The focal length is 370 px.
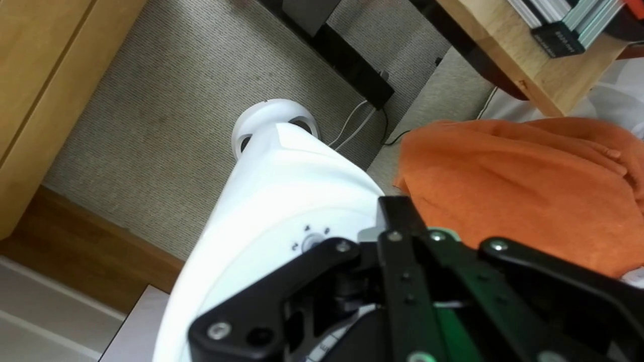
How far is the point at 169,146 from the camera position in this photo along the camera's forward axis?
1.070 m

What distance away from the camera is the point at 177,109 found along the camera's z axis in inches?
41.37

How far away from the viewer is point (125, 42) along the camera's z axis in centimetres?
98.8

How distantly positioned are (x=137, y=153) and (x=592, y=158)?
1.056m

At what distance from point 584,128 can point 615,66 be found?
9.8cm

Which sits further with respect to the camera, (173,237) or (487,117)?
(173,237)

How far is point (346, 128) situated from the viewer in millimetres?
1129

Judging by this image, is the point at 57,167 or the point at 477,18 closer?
the point at 477,18

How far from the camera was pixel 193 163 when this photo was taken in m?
1.094

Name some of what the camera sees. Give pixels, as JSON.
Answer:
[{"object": "round button", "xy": [311, 242]}]

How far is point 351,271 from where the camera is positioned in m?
0.119

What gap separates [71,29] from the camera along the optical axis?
701mm

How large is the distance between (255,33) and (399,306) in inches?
42.22

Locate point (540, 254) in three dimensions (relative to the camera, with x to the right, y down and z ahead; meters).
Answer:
(0.068, 0.023, 0.116)

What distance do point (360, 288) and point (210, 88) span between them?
1.033m

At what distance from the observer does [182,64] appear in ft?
3.362

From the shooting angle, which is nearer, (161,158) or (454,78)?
(454,78)

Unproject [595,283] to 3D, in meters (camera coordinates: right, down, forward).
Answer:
(0.074, 0.028, 0.100)
